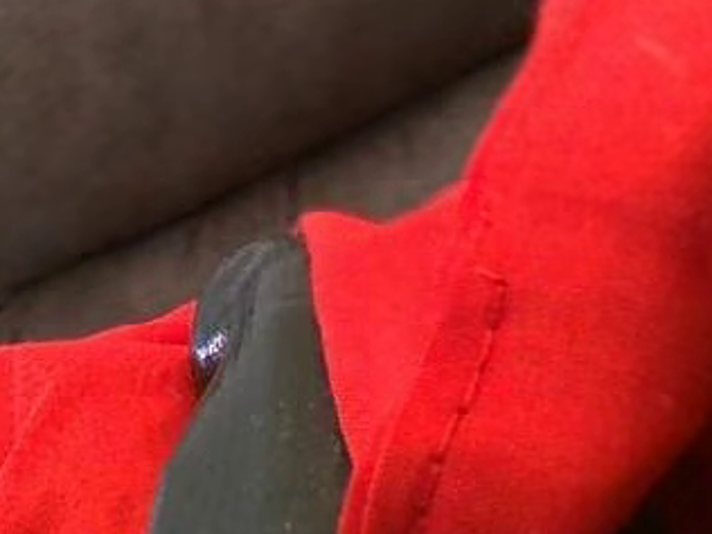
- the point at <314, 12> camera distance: 56.9 centimetres.
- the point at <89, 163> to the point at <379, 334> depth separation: 54.0 centimetres.
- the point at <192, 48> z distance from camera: 57.6 centimetres.
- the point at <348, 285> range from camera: 7.6 centimetres.
